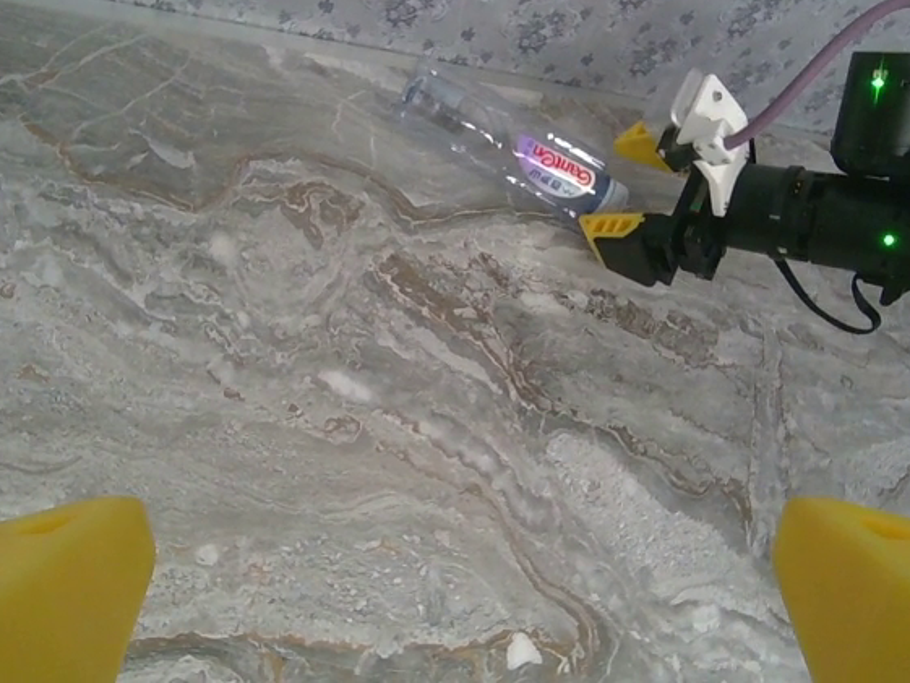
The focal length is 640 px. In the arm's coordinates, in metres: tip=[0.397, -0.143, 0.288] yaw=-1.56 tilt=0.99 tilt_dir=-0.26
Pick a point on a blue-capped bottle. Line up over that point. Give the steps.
Blue-capped bottle: at (493, 135)
Going straight down, the gripper lands at: (256, 602)
Error right in the picture ≈ 0.119 m
Error up in the picture ≈ 0.306 m
Picture right, in the arm's axes = (cos(yaw), sin(yaw)) = (cos(-1.56), sin(-1.56)) = (0.011, -1.000)
Picture up, in the arm's axes = (-sin(yaw), cos(yaw)) = (1.000, 0.011)
Move = error right × picture right + error up × picture up = 0.119 × (0.011, -1.000) + 0.306 × (1.000, 0.011) = (0.307, -0.116) m
New position = tip + move = (0.397, -0.143) + (0.307, -0.116) = (0.704, -0.259) m
Length of the move = √(0.307² + (-0.116)²) = 0.328 m
Lined up before the move (within 0.02 m)? 0.328 ≥ 0.02, so no
